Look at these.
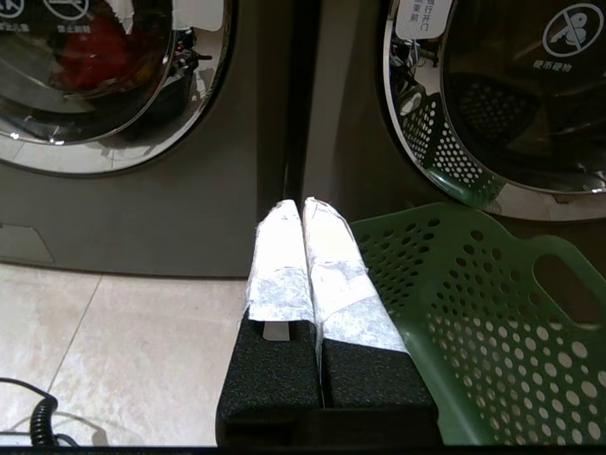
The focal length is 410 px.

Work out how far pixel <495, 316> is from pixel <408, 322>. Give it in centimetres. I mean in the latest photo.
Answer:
approx. 18.8 cm
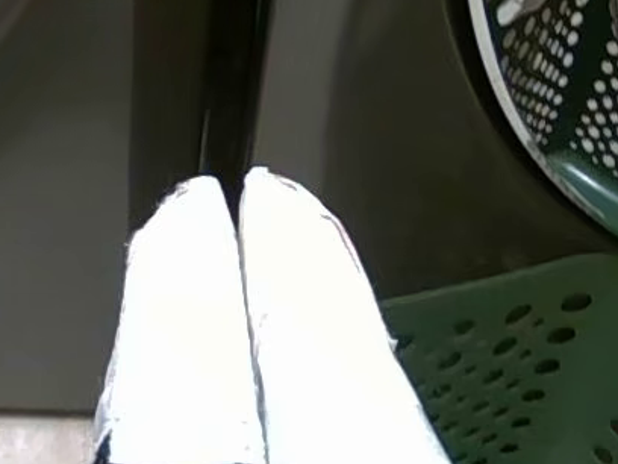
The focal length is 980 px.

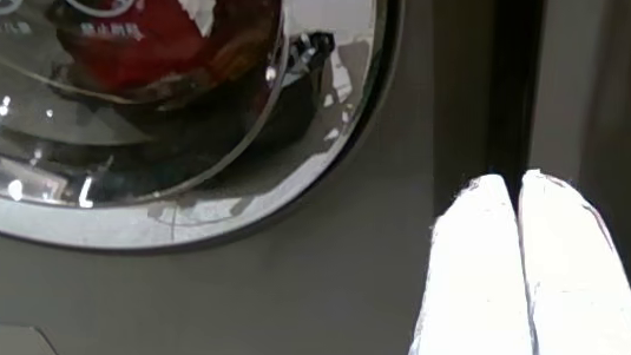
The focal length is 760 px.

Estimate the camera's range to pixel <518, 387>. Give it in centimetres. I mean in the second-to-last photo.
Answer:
approx. 66.3 cm
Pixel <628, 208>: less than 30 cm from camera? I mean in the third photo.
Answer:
no
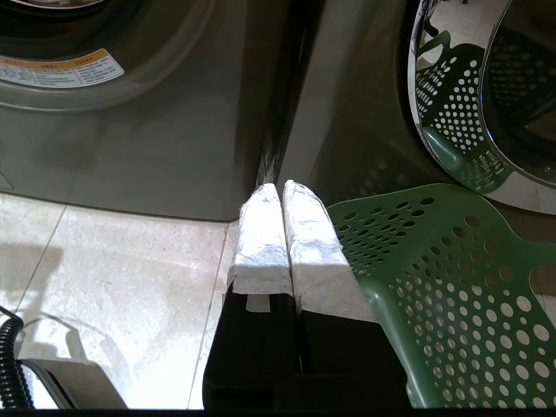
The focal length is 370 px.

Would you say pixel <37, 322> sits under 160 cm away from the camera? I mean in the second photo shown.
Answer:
yes
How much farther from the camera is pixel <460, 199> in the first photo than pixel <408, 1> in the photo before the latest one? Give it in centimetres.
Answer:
10.2 cm
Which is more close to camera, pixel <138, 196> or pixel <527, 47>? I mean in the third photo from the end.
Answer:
pixel <527, 47>
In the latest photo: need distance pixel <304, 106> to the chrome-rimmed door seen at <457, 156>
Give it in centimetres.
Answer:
approx. 19.0 cm
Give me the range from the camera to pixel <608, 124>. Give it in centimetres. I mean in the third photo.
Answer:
approx. 49.9 cm
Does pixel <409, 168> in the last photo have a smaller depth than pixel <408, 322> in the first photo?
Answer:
yes
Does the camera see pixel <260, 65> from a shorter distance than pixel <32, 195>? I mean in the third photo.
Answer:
yes
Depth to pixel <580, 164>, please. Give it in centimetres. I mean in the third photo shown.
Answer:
approx. 53.3 cm
